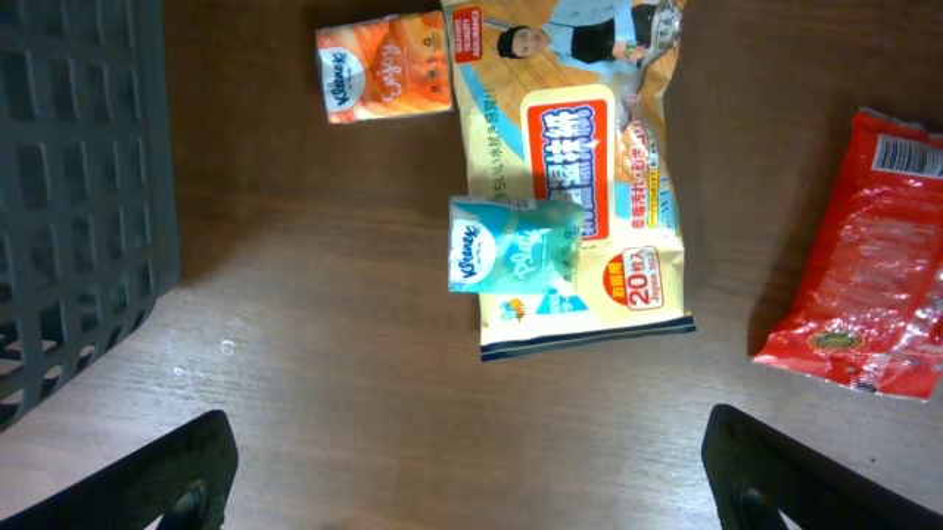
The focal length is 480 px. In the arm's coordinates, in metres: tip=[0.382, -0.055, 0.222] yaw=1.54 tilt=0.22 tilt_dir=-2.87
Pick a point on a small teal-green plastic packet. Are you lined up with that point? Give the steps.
Small teal-green plastic packet: pixel (516, 237)
Where the gripper would land: (491, 251)
Gap right in the image ≈ 0.013 m
Gap up in the image ≈ 0.007 m
Image right, in the arm's axes = (cos(yaw), sin(yaw)) = (cos(1.54), sin(1.54)) = (0.031, 1.000)
Image up, in the arm's axes = (-sin(yaw), cos(yaw)) = (-1.000, 0.031)
Move = gap right · image right + gap up · image up = 0.013 · (0.031, 1.000) + 0.007 · (-1.000, 0.031) = (-0.007, 0.013) m
New position = tip + move = (0.382, -0.055) + (-0.007, 0.013) = (0.375, -0.042) m
Distance to move = √((-0.007)² + 0.013²) = 0.015 m
Lined up (within 0.02 m)? 0.015 < 0.02, so yes
